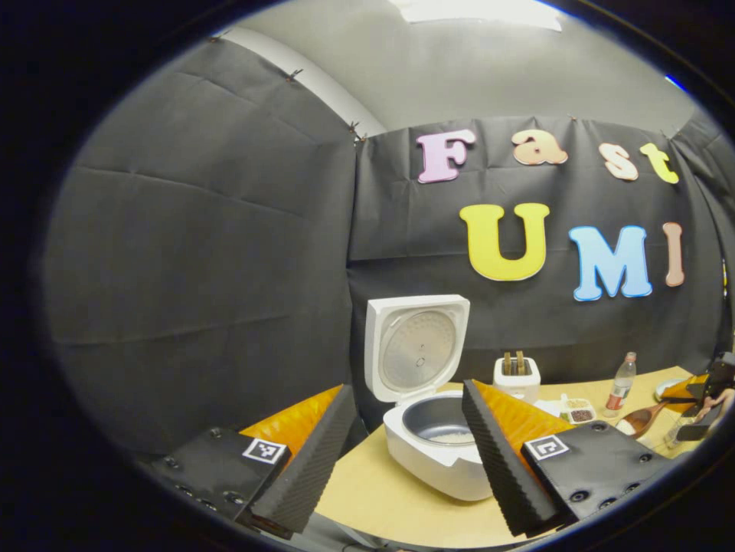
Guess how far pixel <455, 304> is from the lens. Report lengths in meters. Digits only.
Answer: 0.516
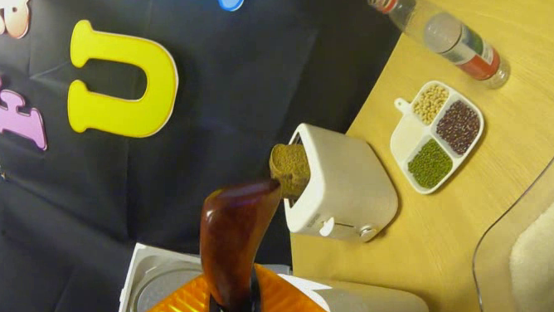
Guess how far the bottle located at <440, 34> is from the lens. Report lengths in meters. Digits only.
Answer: 0.216
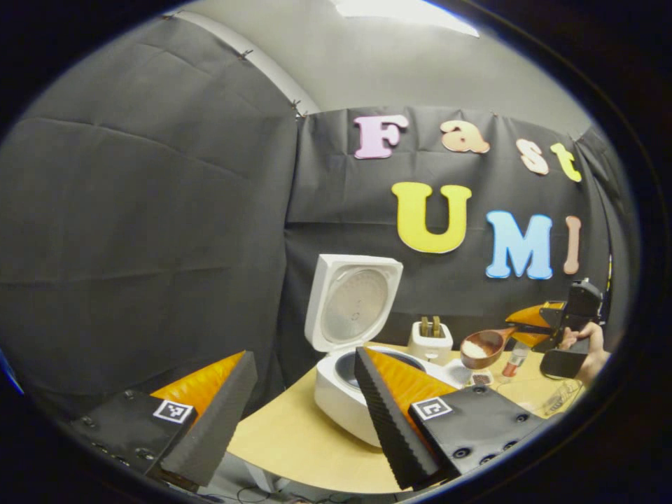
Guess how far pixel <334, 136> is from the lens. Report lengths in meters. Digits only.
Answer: 1.130
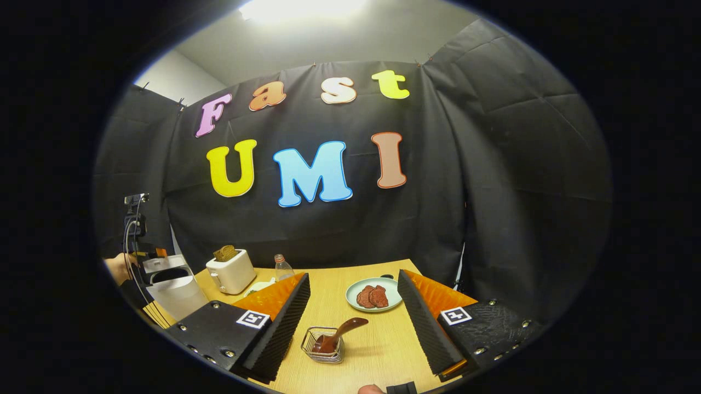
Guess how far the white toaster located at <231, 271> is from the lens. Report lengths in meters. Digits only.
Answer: 0.524
